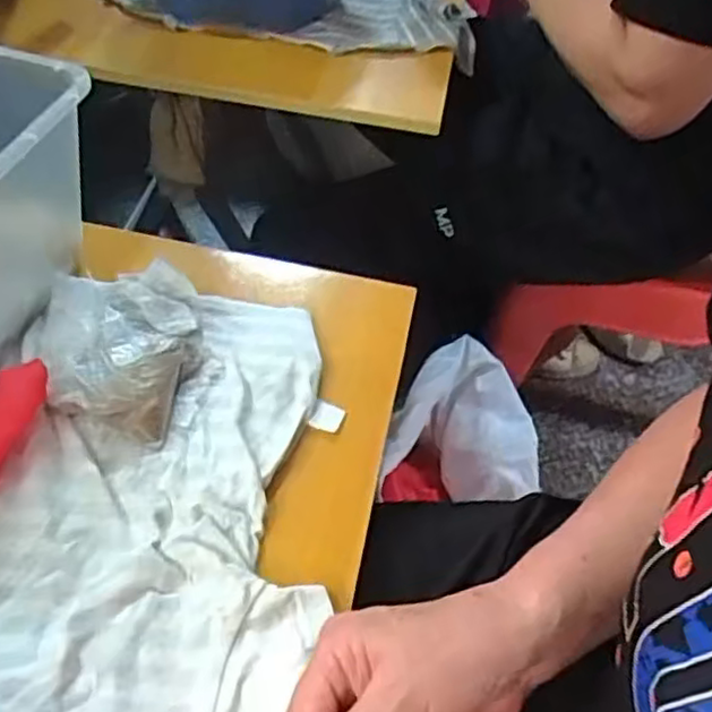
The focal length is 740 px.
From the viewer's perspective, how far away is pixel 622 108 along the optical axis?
60.8 cm

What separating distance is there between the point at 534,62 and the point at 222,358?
1.519ft

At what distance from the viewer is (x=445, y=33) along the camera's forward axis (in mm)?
697

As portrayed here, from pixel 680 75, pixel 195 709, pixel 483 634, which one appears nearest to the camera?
pixel 483 634

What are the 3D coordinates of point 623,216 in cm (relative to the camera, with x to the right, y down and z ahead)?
(27.1, -14.3, 76.0)

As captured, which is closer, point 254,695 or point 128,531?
point 254,695

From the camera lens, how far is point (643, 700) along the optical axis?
10.86 inches

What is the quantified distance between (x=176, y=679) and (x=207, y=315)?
0.239 metres

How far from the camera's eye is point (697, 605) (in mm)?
262

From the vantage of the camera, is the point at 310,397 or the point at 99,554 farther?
the point at 310,397

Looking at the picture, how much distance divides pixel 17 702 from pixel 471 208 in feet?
1.938

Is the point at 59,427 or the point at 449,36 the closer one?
the point at 59,427

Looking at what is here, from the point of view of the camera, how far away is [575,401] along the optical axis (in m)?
1.120

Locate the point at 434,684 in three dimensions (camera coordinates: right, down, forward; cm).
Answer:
(3.1, 13.2, 30.8)

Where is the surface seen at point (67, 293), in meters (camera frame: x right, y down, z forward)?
(-0.193, -0.042, 0.485)

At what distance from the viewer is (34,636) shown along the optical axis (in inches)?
14.64

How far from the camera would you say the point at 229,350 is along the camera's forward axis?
49.6 centimetres

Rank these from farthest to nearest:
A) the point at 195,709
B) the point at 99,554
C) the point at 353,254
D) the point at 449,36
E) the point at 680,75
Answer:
the point at 353,254
the point at 449,36
the point at 680,75
the point at 99,554
the point at 195,709

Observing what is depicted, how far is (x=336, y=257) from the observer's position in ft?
2.569

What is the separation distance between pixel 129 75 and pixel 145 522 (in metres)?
0.407

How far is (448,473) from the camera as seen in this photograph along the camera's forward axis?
88.4cm

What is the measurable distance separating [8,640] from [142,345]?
7.19 inches

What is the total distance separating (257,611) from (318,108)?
1.353 feet
